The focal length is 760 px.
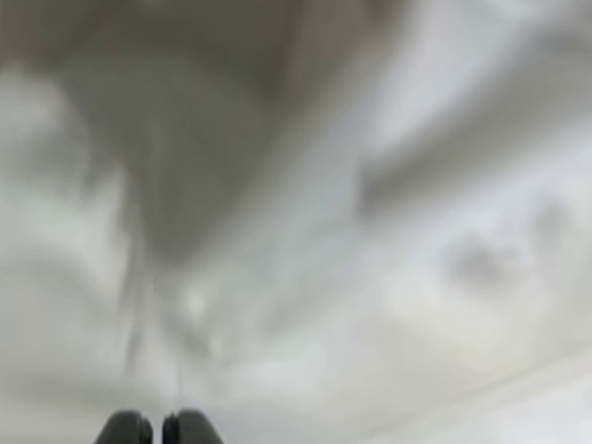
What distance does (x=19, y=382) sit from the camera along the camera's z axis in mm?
160

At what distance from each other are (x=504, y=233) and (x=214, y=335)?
0.208ft

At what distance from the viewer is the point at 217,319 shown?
6.29 inches

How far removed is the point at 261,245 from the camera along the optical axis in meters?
0.154

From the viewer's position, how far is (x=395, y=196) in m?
0.154

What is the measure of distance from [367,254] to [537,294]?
4.0 centimetres

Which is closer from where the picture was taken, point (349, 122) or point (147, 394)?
point (349, 122)

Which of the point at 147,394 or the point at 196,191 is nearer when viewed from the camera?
the point at 196,191

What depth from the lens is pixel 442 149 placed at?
0.150m

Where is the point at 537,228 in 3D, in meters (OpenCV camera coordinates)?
(0.048, 0.001, 0.165)

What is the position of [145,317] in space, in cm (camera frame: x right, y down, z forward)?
(-3.2, 2.0, 15.7)

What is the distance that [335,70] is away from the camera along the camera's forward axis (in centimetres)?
14.0

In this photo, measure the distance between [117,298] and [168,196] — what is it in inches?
1.00

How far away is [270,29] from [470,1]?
0.035m

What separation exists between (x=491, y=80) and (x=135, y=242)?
73 mm

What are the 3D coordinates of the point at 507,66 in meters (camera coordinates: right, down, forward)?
(0.037, -0.028, 0.144)

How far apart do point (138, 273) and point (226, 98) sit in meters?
0.040

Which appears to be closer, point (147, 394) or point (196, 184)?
point (196, 184)

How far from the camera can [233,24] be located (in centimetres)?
13.3

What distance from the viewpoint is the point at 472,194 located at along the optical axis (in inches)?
6.19

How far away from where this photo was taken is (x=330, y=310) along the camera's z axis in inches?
6.49
